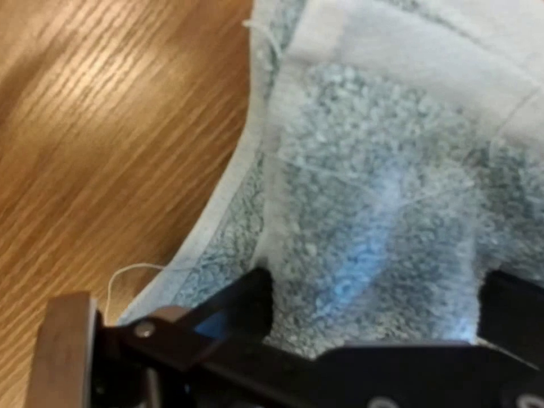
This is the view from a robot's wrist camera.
[INFO] depth reading for the surface at x=276, y=283 (cm): 13.7
[INFO] farther from viewpoint the surface at x=473, y=183 vs the surface at x=88, y=328: surface at x=473, y=183
[INFO] the surface at x=16, y=281 depth from viewpoint (cm): 15.6
[INFO] the surface at x=88, y=328 / the surface at x=213, y=211 distance (cm): 5.1
[INFO] measured depth of the surface at x=118, y=111 (cm): 12.9
[INFO] the surface at x=217, y=147 depth from viewpoint (cm): 13.1
